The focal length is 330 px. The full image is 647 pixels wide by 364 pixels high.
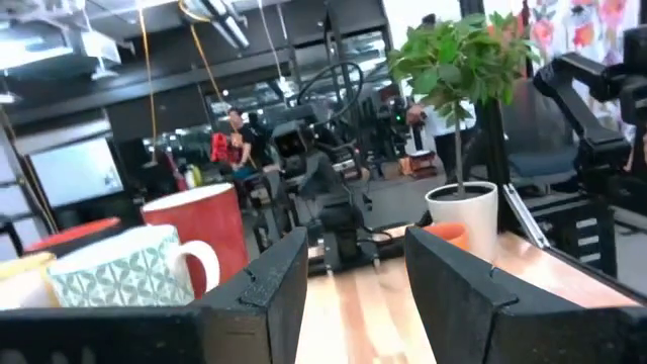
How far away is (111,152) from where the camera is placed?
15.645ft

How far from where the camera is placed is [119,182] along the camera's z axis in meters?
4.801

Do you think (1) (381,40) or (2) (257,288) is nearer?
(2) (257,288)

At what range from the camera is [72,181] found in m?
4.704

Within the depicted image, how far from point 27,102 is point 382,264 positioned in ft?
19.335

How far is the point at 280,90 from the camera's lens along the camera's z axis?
193.62 inches

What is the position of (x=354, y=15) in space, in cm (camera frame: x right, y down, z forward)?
(39.6, -240.0, 462.1)

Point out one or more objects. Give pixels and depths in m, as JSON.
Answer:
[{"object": "white pot", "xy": [464, 206], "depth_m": 0.641}]

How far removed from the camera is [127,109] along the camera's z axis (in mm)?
4746

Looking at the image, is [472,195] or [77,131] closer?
[472,195]

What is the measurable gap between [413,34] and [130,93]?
5204 millimetres

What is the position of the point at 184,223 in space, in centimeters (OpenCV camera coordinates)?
(-13.8, 3.8, 31.8)

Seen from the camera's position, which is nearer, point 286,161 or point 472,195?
point 286,161

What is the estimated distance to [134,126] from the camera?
478.2 cm

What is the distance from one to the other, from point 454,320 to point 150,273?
221 mm

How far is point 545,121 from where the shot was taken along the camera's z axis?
11.487ft

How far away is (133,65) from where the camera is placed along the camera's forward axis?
15.366 feet

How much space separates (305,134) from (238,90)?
4.716m
